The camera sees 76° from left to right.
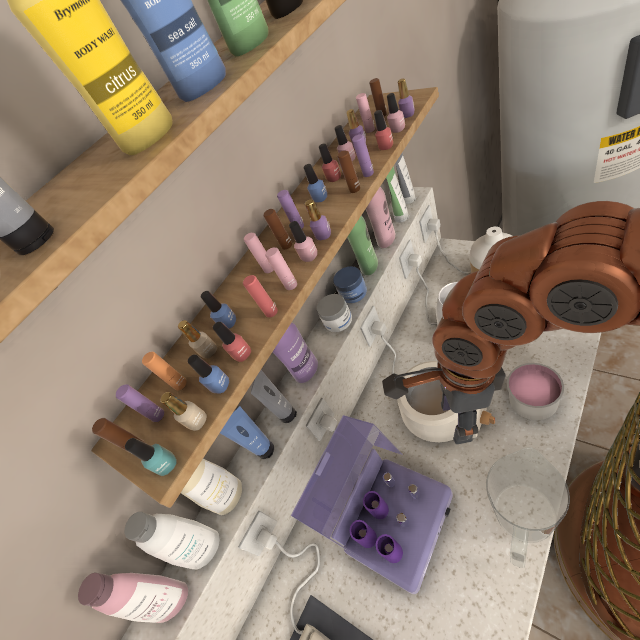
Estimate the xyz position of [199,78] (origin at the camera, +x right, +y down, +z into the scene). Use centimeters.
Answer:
(-13.4, -26.8, 44.9)

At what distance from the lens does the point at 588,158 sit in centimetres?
126.2

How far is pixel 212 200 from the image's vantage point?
2.167ft

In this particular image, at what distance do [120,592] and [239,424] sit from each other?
11.22 inches

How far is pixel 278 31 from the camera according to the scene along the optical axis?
51.4 centimetres

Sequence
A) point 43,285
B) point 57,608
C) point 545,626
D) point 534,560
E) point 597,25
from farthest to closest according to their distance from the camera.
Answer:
1. point 545,626
2. point 597,25
3. point 534,560
4. point 57,608
5. point 43,285

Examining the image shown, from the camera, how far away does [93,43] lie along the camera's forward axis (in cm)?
35.2

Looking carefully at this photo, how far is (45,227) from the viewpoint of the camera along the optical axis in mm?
357

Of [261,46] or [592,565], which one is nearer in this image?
[261,46]

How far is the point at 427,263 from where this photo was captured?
1219 millimetres

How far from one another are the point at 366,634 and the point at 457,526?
25.2 centimetres

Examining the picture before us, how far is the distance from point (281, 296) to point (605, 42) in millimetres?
1098

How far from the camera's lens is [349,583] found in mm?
786

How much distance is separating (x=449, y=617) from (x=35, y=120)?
0.947m

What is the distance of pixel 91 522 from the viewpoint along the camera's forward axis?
0.601 metres

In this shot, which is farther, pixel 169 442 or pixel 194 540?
pixel 194 540

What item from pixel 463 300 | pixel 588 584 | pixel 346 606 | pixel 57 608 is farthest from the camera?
pixel 588 584

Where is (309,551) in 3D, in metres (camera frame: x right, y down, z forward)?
(-0.022, 0.483, 0.846)

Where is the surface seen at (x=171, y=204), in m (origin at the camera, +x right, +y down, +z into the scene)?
(-0.221, -0.172, 0.602)

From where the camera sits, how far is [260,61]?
0.470 meters

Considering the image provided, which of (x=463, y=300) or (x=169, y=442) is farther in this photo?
(x=169, y=442)

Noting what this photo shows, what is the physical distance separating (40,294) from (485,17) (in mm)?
1767

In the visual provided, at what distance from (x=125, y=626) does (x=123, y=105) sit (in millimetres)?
803
